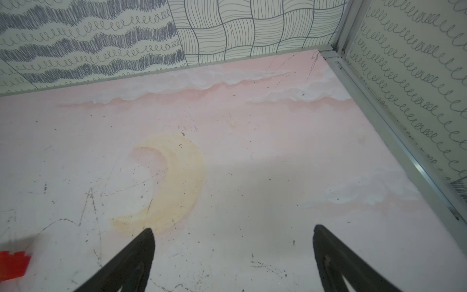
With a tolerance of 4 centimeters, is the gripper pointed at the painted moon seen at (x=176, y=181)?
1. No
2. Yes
1. No

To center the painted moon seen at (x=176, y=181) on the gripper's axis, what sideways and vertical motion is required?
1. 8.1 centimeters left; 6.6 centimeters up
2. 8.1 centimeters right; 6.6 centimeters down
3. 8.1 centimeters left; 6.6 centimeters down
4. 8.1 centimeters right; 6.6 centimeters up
3. 8.1 centimeters left; 6.6 centimeters down

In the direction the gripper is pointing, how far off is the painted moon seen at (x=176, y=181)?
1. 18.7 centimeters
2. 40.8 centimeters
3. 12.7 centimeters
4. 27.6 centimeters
3. 12.7 centimeters

